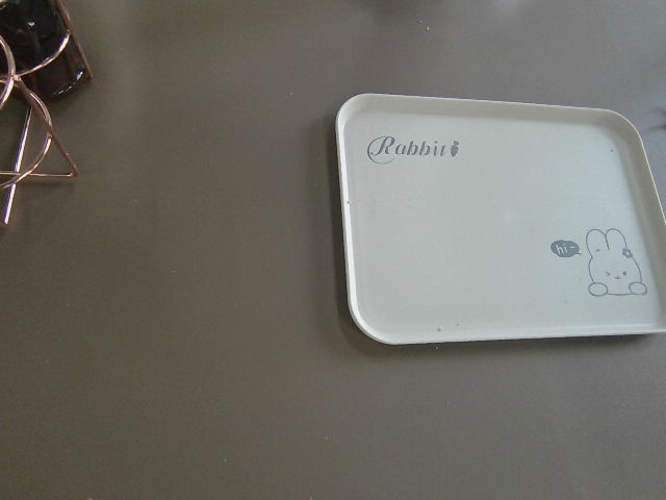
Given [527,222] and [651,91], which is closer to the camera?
[527,222]

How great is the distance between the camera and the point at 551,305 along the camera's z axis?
40.8 centimetres

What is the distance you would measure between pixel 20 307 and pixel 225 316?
0.452 ft

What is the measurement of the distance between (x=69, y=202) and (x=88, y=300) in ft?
0.254

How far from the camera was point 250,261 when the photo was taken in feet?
1.219

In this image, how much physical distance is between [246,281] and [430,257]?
151 mm

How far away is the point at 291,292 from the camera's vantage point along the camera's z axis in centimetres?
37.0

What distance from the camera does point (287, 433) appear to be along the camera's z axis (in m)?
0.338

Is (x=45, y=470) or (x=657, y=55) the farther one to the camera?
(x=657, y=55)

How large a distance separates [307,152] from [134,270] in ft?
0.549

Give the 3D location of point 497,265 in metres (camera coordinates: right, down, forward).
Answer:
(0.139, 0.010, 0.411)

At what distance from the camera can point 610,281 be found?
1.401 feet

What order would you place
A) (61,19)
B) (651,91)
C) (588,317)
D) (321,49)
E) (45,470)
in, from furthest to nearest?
(651,91) > (321,49) > (588,317) > (61,19) > (45,470)

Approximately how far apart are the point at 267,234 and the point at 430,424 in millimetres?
189

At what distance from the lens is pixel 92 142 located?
1.240 feet

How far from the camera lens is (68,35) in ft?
1.107

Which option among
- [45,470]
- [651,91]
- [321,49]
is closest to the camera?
[45,470]

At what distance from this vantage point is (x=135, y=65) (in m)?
0.407

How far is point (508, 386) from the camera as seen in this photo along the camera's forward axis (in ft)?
1.245

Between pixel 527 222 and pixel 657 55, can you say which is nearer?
pixel 527 222

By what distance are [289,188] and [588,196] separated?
28.0cm

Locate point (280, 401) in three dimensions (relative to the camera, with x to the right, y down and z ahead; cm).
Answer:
(-3.8, 10.5, 34.4)

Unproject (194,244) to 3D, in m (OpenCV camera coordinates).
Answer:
(-0.106, -0.007, 0.368)
